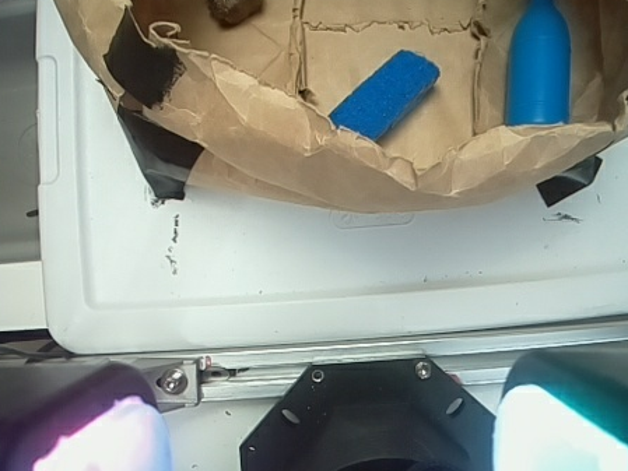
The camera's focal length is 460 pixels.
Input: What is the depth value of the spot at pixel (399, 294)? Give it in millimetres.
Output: The spot at pixel (399, 294) sits about 272mm away.
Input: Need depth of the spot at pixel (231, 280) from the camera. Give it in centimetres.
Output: It's 27.6cm away.
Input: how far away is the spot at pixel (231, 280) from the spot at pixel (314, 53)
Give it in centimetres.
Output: I get 14.5cm.
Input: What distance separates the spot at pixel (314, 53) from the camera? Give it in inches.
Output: 10.9in or so.
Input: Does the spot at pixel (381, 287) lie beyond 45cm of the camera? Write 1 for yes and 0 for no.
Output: 0
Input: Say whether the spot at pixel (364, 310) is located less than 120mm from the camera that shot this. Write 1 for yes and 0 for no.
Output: 0
